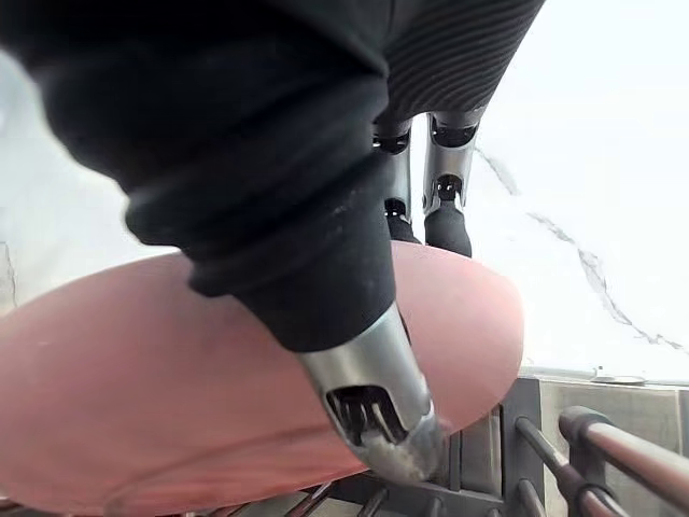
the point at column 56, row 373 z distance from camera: 9.1 cm
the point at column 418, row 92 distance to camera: 8.9 cm
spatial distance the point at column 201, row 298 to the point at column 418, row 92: 8.0 cm
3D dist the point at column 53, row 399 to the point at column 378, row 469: 9.3 cm
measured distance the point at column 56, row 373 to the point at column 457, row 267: 12.0 cm
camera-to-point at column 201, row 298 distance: 8.4 cm
